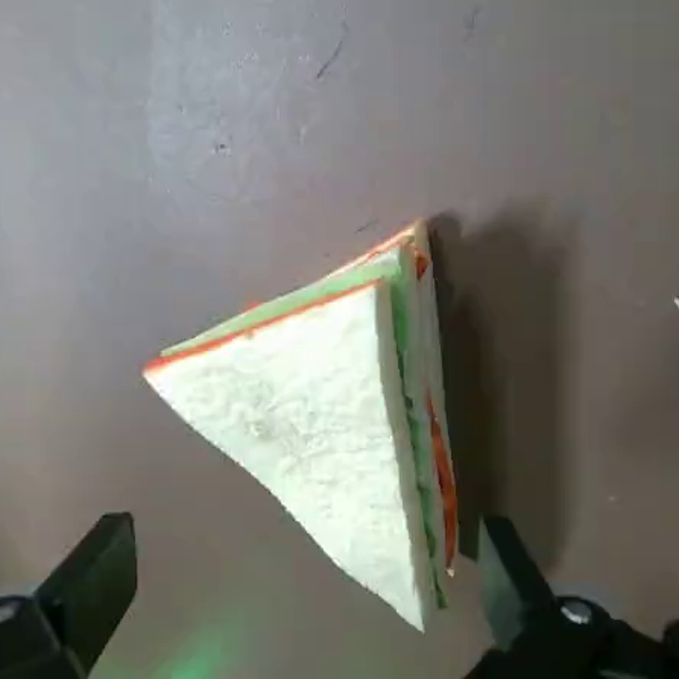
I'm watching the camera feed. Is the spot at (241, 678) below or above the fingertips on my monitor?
Below.

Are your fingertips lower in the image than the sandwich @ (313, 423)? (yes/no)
Yes.

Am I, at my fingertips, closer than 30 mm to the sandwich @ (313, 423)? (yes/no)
No.

